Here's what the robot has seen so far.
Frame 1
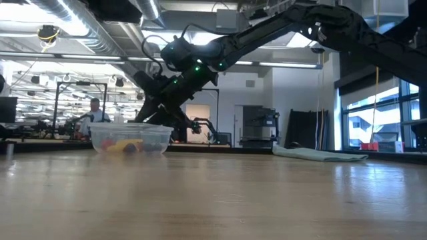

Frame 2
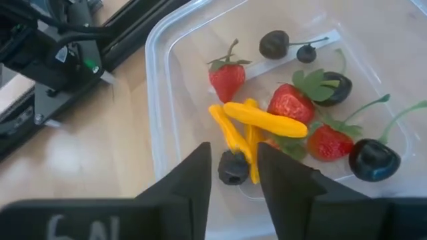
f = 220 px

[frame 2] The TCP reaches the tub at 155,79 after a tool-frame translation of 5cm left, 3cm up and 6cm forward.
